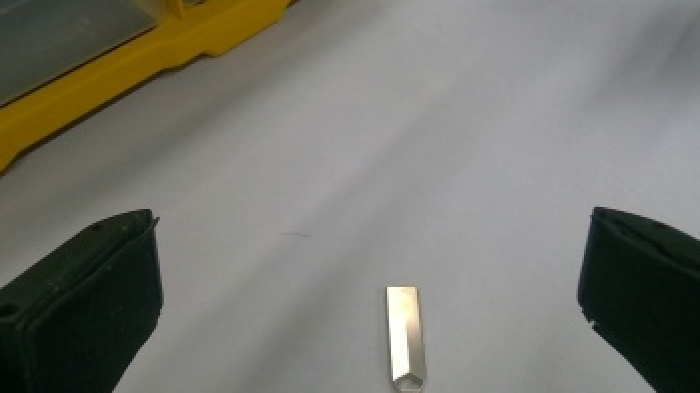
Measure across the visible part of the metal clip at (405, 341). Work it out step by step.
Real size ≈ 1.2 cm
Endpoints: (387, 343), (421, 340)
Size in pixels = √((421 − 387)² + (343 − 340)²) = 34 px
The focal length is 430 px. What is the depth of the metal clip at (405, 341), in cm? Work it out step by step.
Depth = focal length × real size / size in pixels = 430 × 1.2 / 34 = 15.2 cm
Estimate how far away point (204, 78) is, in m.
0.232
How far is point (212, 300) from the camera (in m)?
0.163
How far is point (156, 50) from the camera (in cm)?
21.2
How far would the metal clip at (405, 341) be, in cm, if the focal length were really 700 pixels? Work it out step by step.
Depth = focal length × real size / size in pixels = 700 × 1.2 / 34 = 24.7 cm
